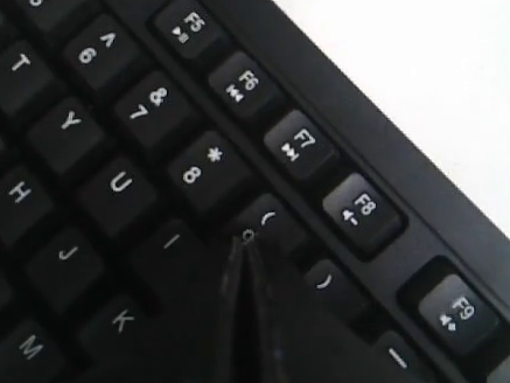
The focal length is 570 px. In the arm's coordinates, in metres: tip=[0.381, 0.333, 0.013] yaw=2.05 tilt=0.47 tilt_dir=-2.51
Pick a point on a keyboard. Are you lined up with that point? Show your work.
Keyboard: at (92, 105)
Going straight down, the gripper lands at: (243, 307)
Gap right in the picture ~ -0.036 m
Gap up in the picture ~ 0.043 m
Picture right, in the arm's axes = (cos(yaw), sin(yaw)) = (cos(2.05), sin(2.05)) = (-0.461, 0.887)
Picture up, in the arm's axes = (-sin(yaw), cos(yaw)) = (-0.887, -0.461)
Move = gap right * picture right + gap up * picture up = -0.036 * (-0.461, 0.887) + 0.043 * (-0.887, -0.461) = (-0.022, -0.052) m
New position = tip + move = (0.381, 0.333) + (-0.022, -0.052) = (0.359, 0.281) m
Distance to move = sqrt((-0.022)**2 + (-0.052)**2) = 0.056 m
Lined up (within 0.02 m)? 0.056 >= 0.02, so no
